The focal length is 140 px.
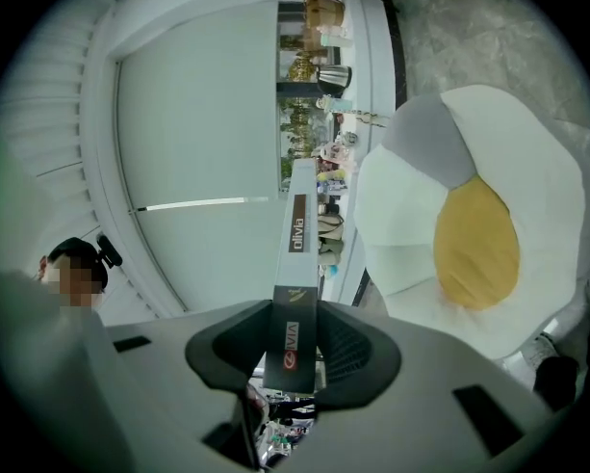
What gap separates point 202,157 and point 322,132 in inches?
44.69

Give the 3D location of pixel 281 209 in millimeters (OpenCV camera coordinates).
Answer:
(-113, -225, 1191)

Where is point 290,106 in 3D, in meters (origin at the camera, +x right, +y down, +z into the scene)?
(-0.045, -1.133, 1.004)

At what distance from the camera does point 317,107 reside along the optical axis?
1059 millimetres

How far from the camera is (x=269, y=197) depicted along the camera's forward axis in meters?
1.135

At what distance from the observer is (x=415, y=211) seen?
476mm

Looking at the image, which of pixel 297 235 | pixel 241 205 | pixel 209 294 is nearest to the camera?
pixel 297 235

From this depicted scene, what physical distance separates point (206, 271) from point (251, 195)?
1.121 metres

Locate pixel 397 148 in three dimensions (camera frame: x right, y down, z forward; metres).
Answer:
(0.369, -0.312, 0.403)

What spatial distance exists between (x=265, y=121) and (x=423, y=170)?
0.998 m

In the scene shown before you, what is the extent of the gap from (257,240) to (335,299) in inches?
40.87

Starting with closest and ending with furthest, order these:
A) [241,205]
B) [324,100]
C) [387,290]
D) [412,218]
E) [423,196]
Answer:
[423,196] < [412,218] < [387,290] < [324,100] < [241,205]

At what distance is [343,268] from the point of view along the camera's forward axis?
4.139 ft

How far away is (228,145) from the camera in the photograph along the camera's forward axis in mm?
926

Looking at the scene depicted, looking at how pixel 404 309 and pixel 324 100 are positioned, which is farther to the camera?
pixel 324 100

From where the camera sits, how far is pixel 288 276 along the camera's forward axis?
113mm

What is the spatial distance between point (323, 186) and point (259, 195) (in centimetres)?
51.7

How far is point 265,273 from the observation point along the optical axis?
1557 millimetres

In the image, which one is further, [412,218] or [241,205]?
[241,205]

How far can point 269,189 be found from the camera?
1.103 metres

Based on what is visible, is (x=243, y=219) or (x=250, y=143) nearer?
(x=250, y=143)

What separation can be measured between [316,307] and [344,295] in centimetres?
158.9

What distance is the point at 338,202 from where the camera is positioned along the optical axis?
117.5 cm
